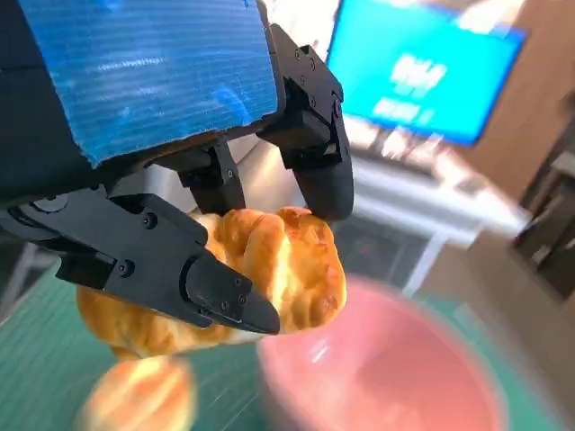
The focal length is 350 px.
Could you figure out which of the spot at (363, 332) and the spot at (459, 124) is farther away? -> The spot at (459, 124).
So how far away from us is the spot at (551, 84) in this picture? -> About 3.2 m.
What's the depth to the spot at (372, 408)? -> About 0.3 m.
The spot at (460, 273) — depth? -> About 2.6 m.
